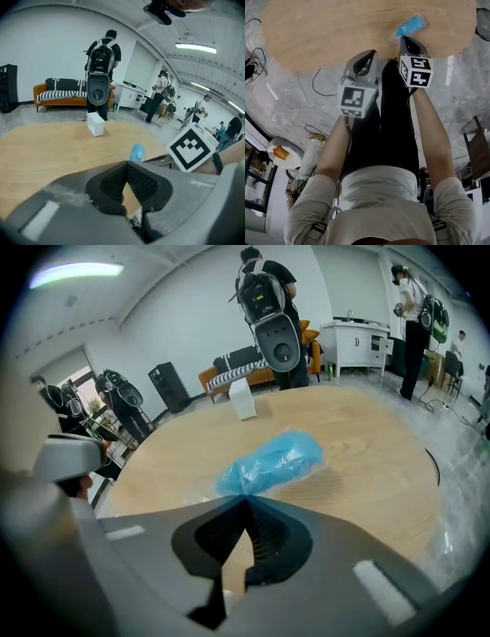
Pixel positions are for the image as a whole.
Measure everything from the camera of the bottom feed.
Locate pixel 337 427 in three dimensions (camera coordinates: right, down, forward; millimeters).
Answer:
(186, -24, 199)

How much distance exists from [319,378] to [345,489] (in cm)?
185.6

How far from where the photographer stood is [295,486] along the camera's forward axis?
0.154m

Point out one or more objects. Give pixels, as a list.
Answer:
- blue trash (271,462)

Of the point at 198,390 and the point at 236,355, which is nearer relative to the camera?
the point at 236,355

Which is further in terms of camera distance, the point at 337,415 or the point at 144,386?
the point at 144,386

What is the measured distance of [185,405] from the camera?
2363 mm

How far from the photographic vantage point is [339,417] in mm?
214

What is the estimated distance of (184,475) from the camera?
238mm

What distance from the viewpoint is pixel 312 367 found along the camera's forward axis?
3.861 ft

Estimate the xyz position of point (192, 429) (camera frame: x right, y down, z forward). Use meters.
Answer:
(-0.186, -0.034, 0.383)

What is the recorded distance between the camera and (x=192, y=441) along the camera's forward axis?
0.329 meters

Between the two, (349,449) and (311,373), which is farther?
(311,373)

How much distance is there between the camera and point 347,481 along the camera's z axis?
0.423 ft

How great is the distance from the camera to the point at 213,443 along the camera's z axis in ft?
0.944

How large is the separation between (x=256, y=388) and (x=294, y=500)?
1861 millimetres

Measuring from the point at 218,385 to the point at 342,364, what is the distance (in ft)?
5.942

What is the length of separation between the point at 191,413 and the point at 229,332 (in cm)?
192.4
